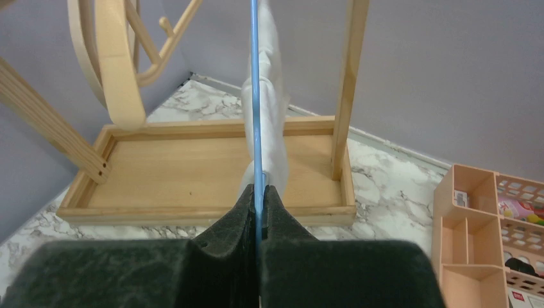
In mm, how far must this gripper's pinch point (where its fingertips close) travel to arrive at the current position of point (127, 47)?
114

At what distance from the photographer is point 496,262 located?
38.6cm

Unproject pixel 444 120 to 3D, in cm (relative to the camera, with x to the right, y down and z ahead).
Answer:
(31.8, -6.5, 51.5)

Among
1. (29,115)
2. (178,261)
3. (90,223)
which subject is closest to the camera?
(178,261)

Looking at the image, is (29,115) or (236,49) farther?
(236,49)

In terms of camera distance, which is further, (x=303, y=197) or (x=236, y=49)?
(x=236, y=49)

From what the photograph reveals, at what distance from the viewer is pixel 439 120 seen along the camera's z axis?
520 mm

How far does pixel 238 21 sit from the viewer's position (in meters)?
0.625

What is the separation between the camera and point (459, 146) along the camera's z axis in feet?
1.754

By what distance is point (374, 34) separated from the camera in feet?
1.552

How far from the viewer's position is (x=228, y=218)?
0.096 metres

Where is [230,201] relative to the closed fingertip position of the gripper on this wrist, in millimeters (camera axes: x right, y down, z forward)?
(-82, 75, 416)

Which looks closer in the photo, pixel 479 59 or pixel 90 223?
pixel 479 59

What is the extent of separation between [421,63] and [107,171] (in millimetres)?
678

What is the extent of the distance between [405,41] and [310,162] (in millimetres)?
288

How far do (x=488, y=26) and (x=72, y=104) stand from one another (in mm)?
786

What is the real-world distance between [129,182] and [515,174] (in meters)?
0.774

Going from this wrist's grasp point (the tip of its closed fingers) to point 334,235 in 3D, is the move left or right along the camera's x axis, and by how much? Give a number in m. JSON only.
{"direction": "right", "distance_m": 0.118}

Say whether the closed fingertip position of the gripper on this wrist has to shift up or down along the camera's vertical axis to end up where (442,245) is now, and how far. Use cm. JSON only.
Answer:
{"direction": "down", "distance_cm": 12.9}

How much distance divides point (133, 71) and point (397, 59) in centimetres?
45.1

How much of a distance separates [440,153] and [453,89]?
0.157 m

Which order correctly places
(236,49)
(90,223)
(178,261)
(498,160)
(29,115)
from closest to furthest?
(178,261), (29,115), (498,160), (90,223), (236,49)

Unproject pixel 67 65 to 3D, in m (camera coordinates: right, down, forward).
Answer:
(-0.436, -0.192, 0.583)

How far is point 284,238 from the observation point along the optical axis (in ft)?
0.254

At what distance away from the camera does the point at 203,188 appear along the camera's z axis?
59.1cm

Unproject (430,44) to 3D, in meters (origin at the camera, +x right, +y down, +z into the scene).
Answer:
(0.248, -0.175, 0.434)

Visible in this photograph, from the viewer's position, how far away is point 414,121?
0.554 m
